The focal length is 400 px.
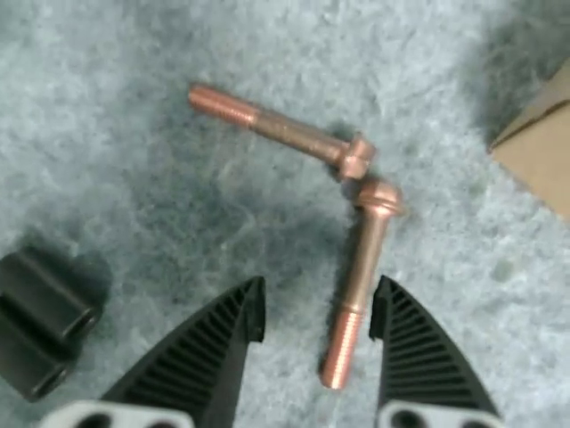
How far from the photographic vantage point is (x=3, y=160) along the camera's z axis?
150 mm

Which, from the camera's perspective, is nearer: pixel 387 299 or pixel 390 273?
pixel 387 299

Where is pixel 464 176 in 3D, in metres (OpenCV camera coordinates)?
(0.066, -0.015, 0.158)

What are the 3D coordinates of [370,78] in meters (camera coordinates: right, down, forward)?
(0.030, -0.055, 0.163)

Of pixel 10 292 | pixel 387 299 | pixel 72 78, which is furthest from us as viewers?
pixel 72 78

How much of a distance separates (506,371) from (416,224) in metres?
0.062

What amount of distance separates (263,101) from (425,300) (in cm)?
9.8

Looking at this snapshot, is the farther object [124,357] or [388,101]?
[388,101]

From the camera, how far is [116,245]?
0.147 meters

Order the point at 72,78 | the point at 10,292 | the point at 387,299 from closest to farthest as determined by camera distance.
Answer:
the point at 387,299, the point at 10,292, the point at 72,78

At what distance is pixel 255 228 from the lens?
150mm

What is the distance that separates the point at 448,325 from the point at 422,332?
0.055 meters

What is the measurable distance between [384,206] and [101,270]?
0.104m

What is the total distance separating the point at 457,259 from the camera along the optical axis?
0.152 m

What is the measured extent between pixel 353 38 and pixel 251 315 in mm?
118

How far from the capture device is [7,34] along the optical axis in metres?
0.159

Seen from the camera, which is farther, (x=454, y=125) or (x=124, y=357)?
(x=454, y=125)

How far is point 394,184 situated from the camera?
156 millimetres

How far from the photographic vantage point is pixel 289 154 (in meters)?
0.156

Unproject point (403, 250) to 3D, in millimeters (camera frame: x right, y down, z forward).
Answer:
(41, 14, 152)

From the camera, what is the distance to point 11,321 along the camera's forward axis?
131 mm

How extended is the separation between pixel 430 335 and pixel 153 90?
0.434 feet

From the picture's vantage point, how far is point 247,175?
154mm
